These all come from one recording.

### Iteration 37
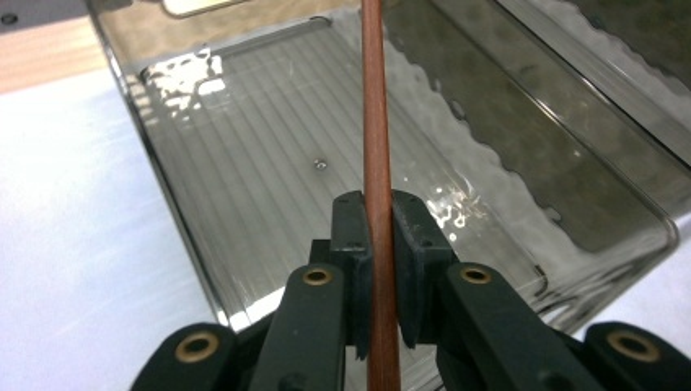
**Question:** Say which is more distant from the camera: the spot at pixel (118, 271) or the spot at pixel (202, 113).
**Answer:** the spot at pixel (202, 113)


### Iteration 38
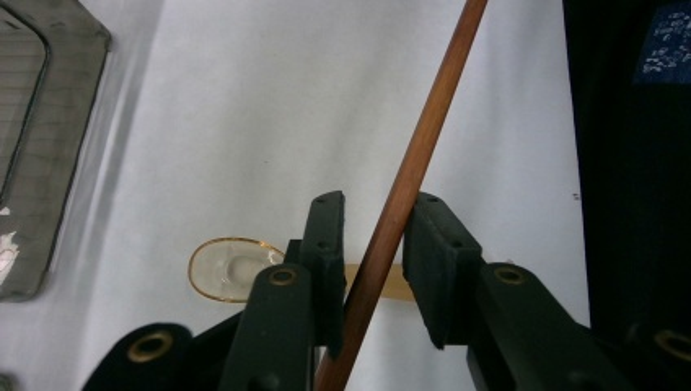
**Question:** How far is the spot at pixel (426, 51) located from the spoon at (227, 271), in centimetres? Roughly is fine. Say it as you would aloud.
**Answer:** fourteen centimetres

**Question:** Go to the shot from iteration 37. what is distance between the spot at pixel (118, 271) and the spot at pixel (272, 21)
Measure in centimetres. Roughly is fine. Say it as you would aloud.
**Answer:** twenty-one centimetres


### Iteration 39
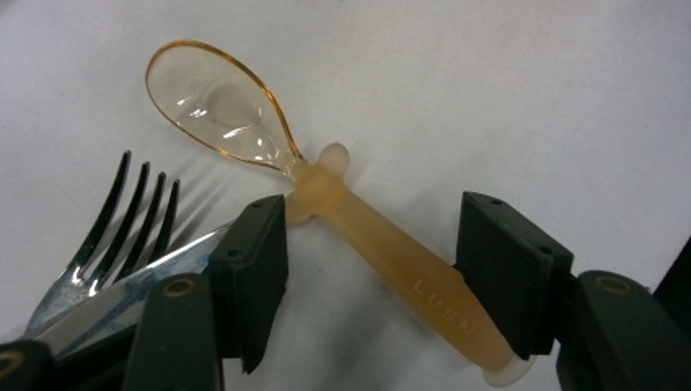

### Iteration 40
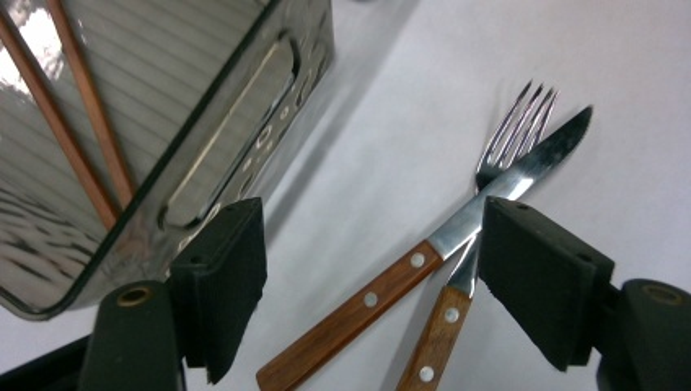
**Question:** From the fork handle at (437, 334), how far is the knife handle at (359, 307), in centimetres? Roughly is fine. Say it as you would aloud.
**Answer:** four centimetres

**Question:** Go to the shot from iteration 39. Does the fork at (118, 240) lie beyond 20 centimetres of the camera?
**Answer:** no


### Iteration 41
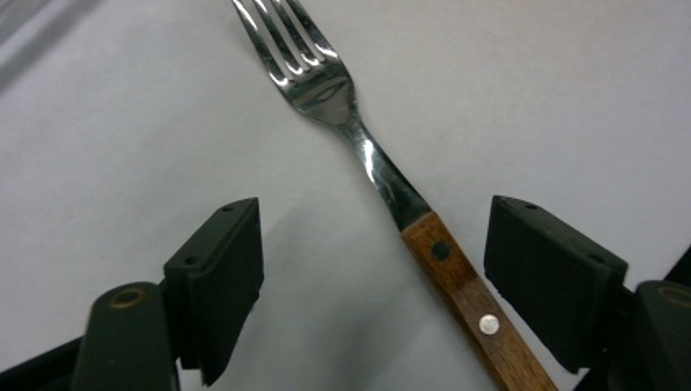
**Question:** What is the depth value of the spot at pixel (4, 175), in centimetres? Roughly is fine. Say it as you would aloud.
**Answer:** twelve centimetres

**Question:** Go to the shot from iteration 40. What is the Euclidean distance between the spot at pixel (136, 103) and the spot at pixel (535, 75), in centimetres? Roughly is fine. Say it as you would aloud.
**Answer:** twenty-one centimetres

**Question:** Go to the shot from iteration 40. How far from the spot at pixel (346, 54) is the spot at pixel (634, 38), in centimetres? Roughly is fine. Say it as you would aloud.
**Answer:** fifteen centimetres

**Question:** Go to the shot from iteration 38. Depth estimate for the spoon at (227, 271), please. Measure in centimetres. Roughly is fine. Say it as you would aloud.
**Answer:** sixteen centimetres

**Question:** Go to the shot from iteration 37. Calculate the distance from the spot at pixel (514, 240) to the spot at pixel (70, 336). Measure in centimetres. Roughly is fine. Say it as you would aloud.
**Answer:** twenty-three centimetres

